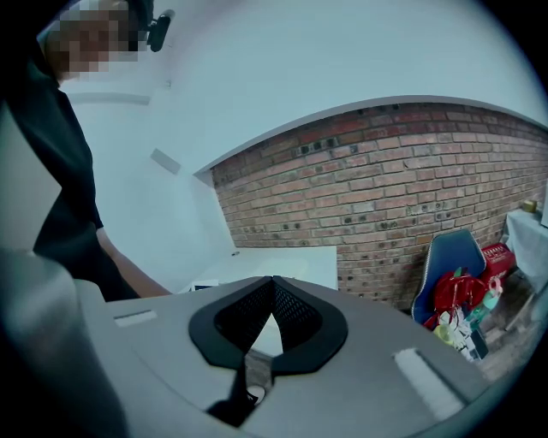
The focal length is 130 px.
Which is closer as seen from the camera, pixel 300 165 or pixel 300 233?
pixel 300 165

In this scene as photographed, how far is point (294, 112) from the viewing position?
1.477ft

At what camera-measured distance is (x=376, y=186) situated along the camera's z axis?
53.3 cm

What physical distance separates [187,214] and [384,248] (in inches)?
49.59

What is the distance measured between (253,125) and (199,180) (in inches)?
23.50

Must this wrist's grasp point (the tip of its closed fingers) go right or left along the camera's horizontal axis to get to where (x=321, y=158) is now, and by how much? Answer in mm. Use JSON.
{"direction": "right", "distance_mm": 250}

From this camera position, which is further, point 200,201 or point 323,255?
point 200,201

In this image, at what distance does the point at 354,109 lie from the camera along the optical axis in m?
0.410

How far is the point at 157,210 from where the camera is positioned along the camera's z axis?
68.4 centimetres

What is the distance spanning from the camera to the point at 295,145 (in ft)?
2.079

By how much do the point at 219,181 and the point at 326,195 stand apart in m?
0.764

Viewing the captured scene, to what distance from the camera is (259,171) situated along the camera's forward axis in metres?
0.769

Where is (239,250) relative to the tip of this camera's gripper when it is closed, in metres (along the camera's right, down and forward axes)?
(-0.275, 0.226, 0.902)

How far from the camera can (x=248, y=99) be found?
1.626 ft

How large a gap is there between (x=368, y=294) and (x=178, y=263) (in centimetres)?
135.4

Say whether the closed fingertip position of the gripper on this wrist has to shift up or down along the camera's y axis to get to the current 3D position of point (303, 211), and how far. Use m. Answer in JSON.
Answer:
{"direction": "up", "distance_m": 0.077}

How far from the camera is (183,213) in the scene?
83.3 cm

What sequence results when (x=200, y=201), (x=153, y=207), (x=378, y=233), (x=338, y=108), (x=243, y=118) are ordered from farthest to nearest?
(x=200, y=201), (x=153, y=207), (x=378, y=233), (x=243, y=118), (x=338, y=108)

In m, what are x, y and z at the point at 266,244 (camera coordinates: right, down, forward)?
(-0.054, 0.207, 0.923)

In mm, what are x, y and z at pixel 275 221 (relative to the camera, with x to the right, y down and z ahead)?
(8, 40, 836)

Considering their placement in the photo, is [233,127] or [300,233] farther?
[300,233]

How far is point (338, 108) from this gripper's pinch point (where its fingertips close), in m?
0.626

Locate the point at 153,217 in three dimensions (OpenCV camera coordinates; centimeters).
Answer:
(-77.8, 1.2, 65.5)

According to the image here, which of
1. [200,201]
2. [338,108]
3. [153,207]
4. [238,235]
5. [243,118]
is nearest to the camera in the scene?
[338,108]

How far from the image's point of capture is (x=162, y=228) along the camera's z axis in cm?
69.4

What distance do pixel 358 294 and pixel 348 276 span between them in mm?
204

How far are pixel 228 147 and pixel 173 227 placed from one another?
0.650 m
